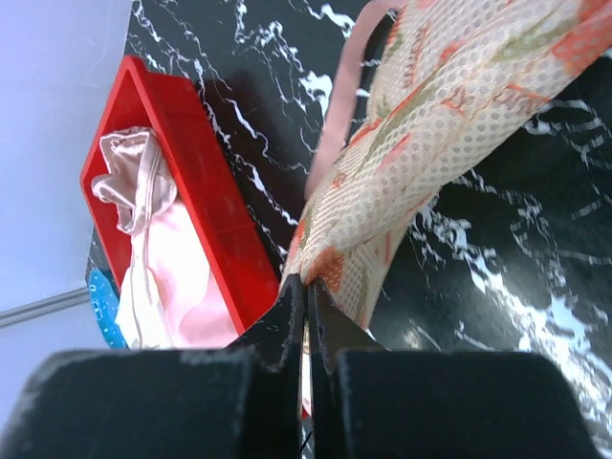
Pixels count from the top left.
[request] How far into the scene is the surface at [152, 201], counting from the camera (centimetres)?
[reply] 37.5
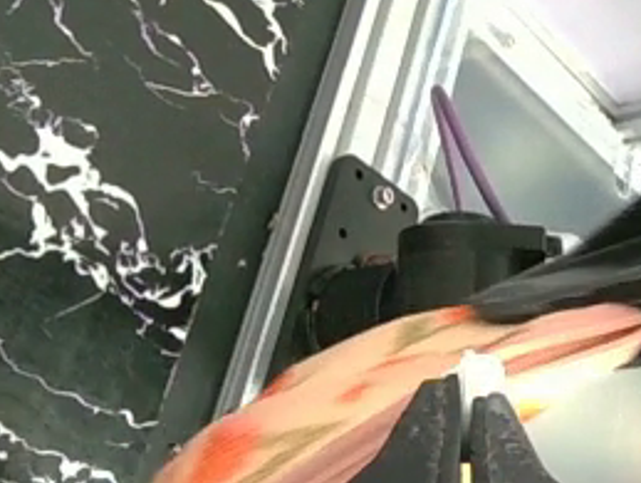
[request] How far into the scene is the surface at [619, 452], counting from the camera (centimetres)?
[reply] 74.4
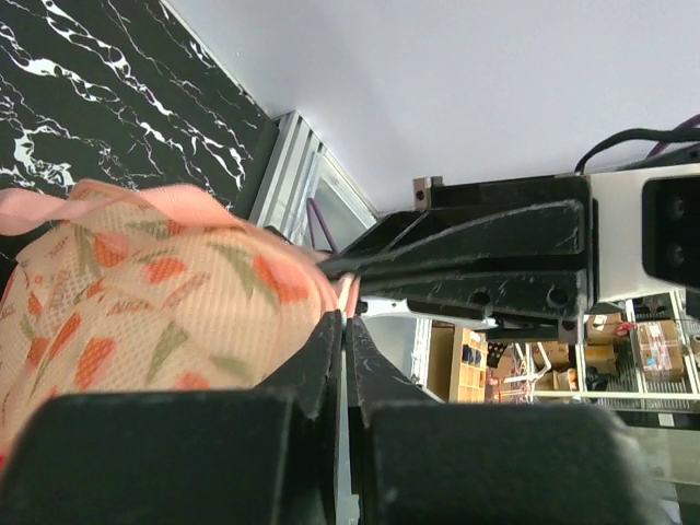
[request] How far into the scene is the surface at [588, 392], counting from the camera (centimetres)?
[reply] 339.8
